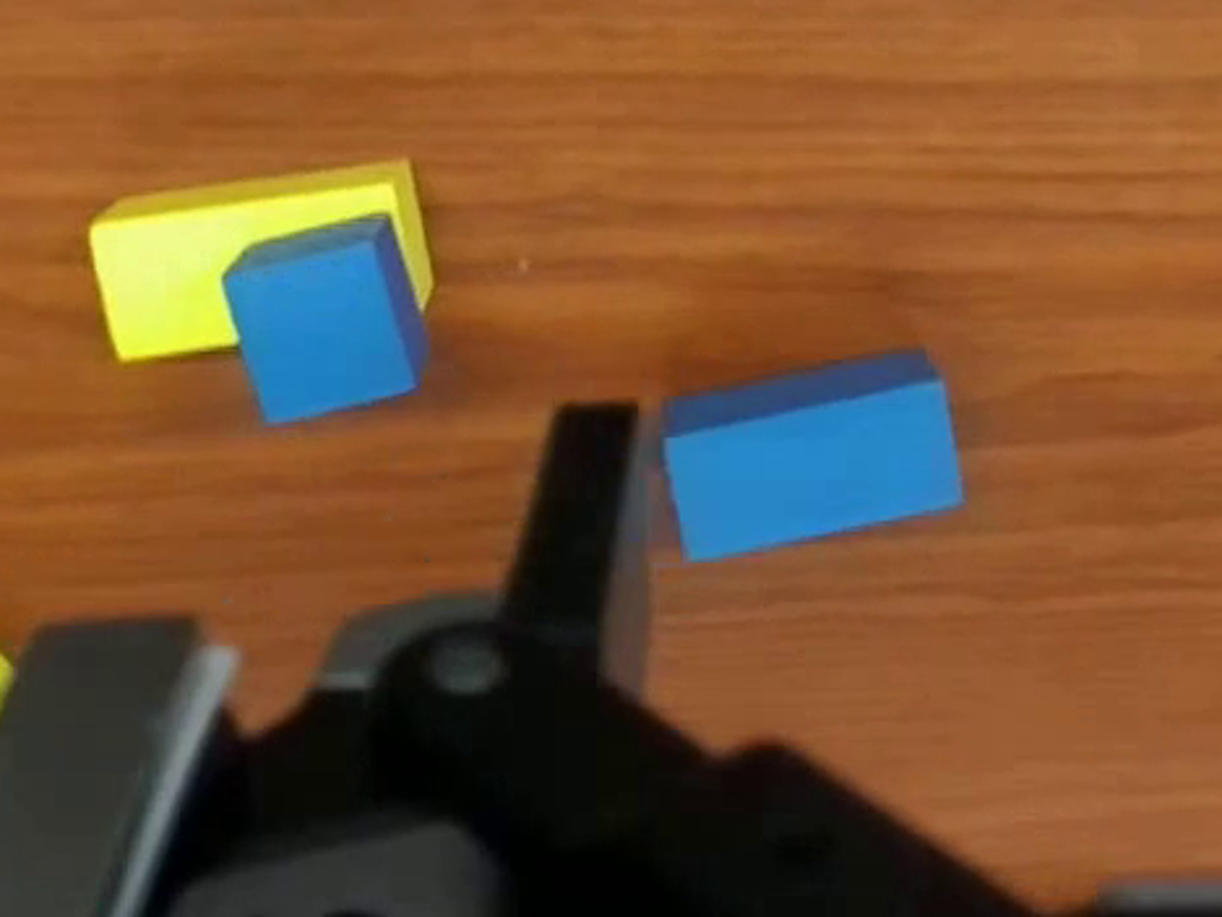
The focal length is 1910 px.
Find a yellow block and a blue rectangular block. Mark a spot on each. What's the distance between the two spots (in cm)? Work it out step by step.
Yellow block: pixel (170, 233), depth ≈ 37.5 cm
Blue rectangular block: pixel (319, 293), depth ≈ 34.8 cm
Offset across the image ≈ 3.8 cm
Depth offset = 37.5 - 34.8 = 2.7 cm
Distance = sqrt(offset across the image^2 + depth offset^2) = sqrt(3.8^2 + 2.7^2) = 4.7 cm
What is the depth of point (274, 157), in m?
0.403
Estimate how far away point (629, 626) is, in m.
0.140
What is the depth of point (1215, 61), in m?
0.413
